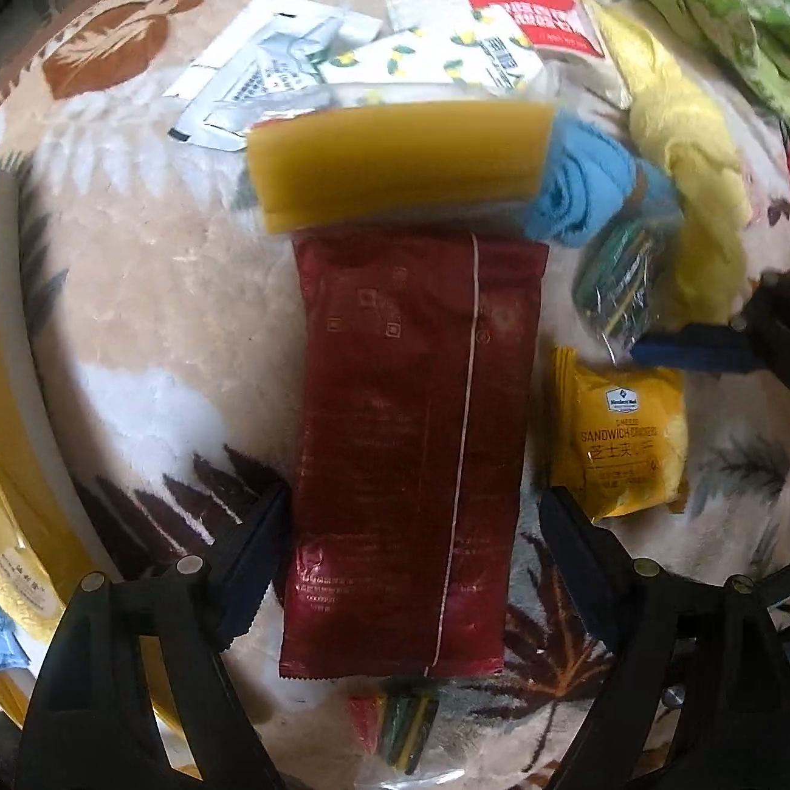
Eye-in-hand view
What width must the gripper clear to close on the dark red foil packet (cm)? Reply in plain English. I'd estimate 6.3 cm.
